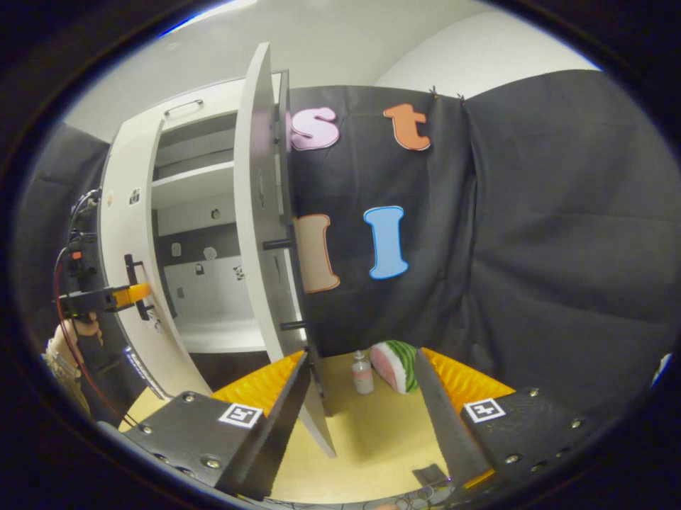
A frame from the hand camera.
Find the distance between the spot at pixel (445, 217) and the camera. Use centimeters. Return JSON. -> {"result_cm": 78}
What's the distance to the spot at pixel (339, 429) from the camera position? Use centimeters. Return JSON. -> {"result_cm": 51}
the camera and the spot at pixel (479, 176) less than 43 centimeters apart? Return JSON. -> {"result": false}
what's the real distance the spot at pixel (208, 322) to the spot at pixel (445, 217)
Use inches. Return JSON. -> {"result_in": 37}
